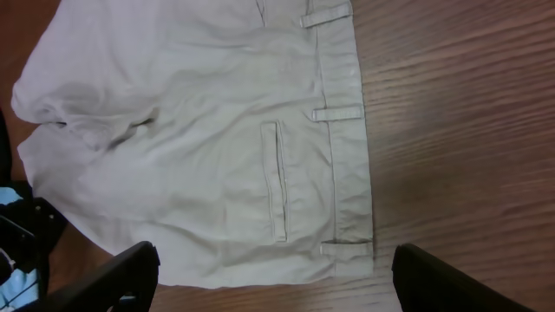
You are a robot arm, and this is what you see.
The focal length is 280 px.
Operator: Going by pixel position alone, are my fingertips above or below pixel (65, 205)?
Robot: below
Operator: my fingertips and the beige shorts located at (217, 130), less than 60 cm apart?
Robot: yes
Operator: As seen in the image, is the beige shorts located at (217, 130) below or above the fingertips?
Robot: above
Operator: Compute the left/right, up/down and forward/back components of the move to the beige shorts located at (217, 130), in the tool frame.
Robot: left by 7.6 cm, down by 5.0 cm, forward by 26.8 cm
